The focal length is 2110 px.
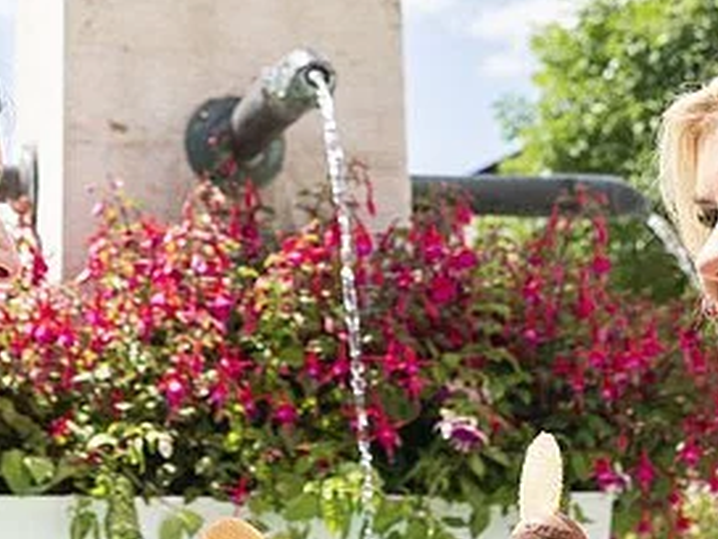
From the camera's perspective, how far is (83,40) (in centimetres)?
482

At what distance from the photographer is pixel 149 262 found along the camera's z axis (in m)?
4.29

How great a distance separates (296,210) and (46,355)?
3.53ft

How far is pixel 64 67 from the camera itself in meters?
4.81

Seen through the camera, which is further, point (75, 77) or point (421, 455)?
point (75, 77)

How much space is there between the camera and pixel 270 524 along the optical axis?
3.95m

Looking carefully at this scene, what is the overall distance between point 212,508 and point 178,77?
1304 mm

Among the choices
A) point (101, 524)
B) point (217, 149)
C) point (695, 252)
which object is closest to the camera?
point (695, 252)

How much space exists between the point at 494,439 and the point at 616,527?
39 centimetres

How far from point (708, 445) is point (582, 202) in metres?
1.01

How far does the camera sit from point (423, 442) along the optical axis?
4.10 metres

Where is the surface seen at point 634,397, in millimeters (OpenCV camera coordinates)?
(542, 252, 4191)

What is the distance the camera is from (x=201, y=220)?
173 inches

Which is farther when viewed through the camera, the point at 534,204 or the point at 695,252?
the point at 534,204

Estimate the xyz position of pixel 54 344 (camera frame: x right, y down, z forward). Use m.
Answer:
(-0.58, 0.14, 3.99)

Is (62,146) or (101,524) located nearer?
(101,524)

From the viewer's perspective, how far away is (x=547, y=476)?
1970 millimetres

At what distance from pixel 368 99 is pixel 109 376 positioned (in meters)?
1.30

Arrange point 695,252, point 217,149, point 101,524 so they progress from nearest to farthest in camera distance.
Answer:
point 695,252
point 101,524
point 217,149

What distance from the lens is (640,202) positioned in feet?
17.9

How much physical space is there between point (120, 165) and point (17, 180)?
1.24 ft

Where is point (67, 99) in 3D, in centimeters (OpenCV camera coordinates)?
(-67, -39, 481)

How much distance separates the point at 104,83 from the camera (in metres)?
4.83
